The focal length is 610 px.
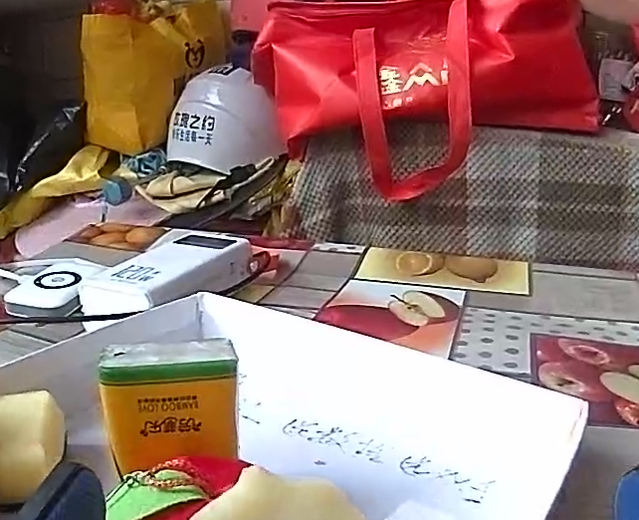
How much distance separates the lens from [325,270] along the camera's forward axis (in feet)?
1.867

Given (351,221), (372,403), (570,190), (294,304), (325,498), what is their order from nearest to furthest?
1. (325,498)
2. (372,403)
3. (294,304)
4. (570,190)
5. (351,221)

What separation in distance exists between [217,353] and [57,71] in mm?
1127

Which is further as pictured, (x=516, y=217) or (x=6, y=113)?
(x=6, y=113)

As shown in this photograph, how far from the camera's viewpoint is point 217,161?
2.847 feet

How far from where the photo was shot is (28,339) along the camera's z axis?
40.8 cm

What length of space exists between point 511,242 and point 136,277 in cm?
44.2

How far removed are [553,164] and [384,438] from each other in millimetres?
466

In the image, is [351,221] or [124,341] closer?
[124,341]

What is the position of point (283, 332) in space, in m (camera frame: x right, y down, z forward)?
(-0.021, 0.041, 0.349)

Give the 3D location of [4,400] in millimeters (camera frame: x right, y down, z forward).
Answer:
(-152, 65, 261)

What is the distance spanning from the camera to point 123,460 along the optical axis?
0.719ft

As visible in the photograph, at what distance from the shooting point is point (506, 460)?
0.881 feet

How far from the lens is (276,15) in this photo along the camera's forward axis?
746mm

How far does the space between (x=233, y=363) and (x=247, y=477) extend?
7.0 centimetres

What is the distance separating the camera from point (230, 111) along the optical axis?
86.4 cm

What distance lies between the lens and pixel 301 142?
747 mm

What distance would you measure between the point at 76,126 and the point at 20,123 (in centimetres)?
15.0

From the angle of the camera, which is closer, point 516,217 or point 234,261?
point 234,261

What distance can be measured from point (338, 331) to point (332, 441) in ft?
0.195

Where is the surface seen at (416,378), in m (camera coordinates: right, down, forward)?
(0.048, 0.058, 0.297)

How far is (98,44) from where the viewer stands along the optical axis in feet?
2.768

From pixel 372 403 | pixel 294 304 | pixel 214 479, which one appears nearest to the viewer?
pixel 214 479
